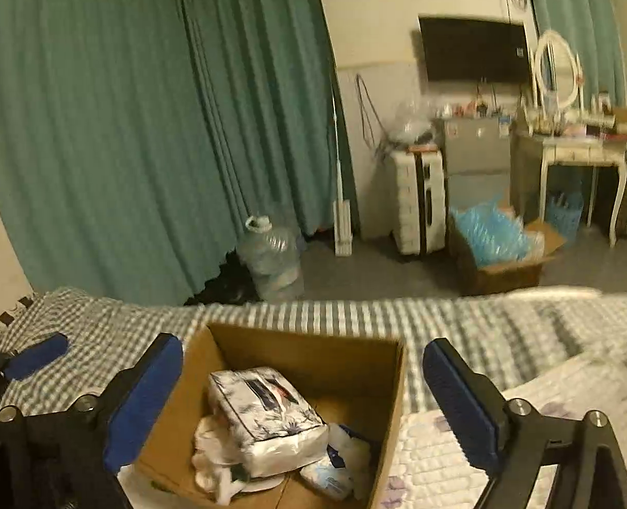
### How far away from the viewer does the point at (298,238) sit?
The camera is 2.138 m from the point at (298,238).

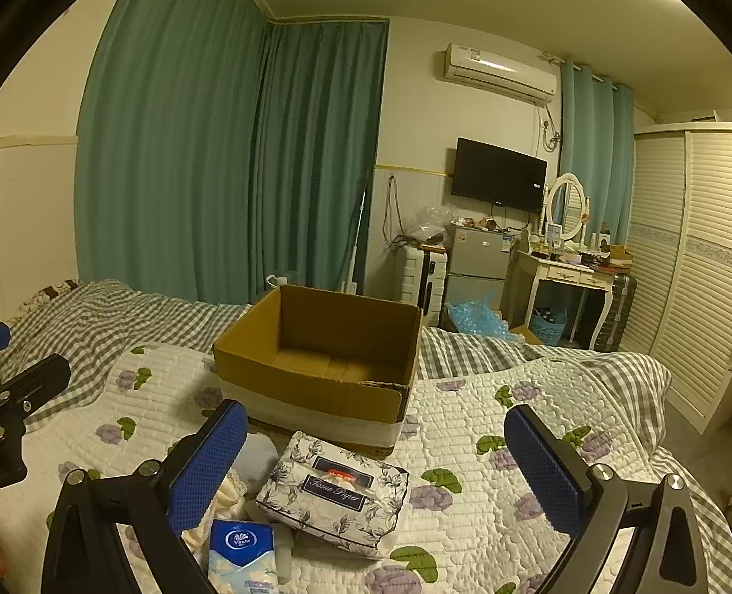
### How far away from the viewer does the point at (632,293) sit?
The camera is 1.737 m from the point at (632,293).

